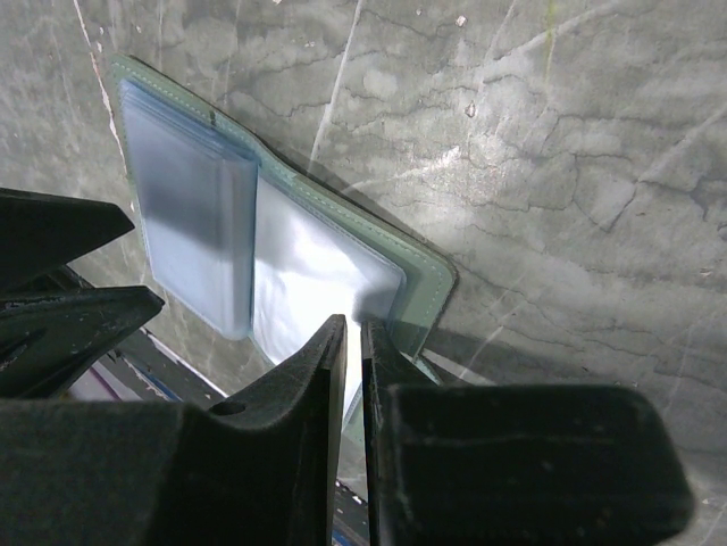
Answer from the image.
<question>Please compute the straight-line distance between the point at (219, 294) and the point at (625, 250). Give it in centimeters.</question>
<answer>15.4</answer>
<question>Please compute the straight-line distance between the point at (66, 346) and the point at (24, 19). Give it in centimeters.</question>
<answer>17.4</answer>
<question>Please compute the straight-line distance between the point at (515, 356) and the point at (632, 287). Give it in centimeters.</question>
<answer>3.9</answer>
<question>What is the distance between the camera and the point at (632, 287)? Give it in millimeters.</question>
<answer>97</answer>
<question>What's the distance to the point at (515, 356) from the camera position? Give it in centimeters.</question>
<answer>12.6</answer>
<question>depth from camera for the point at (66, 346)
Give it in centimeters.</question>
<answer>14.6</answer>
